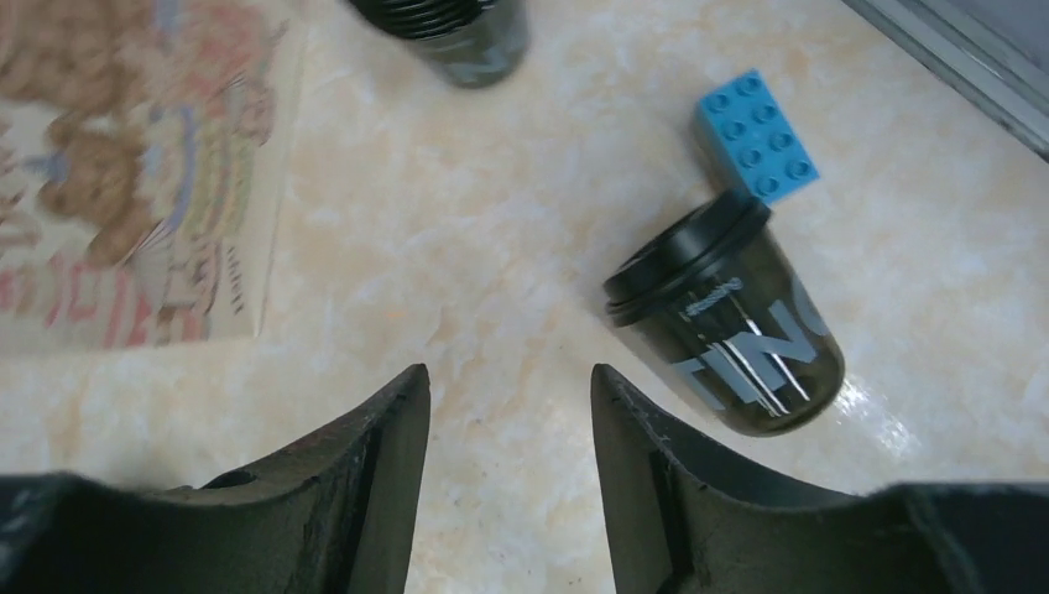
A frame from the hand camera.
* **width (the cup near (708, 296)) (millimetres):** 69
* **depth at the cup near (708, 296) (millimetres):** 226
